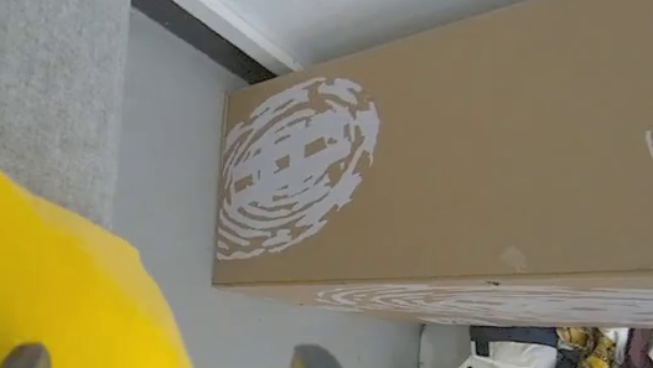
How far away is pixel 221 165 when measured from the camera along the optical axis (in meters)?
0.728

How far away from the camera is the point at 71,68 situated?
17.9 cm

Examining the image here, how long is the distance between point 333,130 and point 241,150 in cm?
12.0

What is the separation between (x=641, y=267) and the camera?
18.94 inches

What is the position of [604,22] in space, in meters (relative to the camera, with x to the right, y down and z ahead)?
(0.203, -0.118, 0.549)

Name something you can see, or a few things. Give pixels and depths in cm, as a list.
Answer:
- tall brown cardboard box (560, 151): 53.6 cm

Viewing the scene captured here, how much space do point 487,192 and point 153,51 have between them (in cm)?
35.6

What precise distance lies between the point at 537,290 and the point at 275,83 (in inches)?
13.37

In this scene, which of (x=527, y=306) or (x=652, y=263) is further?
(x=527, y=306)

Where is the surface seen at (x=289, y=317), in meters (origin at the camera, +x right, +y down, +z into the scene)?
(-0.047, 0.174, 0.804)

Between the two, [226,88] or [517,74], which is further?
[226,88]

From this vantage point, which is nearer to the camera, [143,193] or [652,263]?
[652,263]

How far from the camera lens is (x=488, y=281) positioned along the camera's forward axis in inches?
21.09

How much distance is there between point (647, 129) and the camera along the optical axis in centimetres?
50.8

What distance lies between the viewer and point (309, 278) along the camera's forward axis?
62.4 centimetres

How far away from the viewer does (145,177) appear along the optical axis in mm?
624

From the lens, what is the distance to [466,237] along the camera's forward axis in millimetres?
554

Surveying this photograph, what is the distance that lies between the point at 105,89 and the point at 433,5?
0.521m
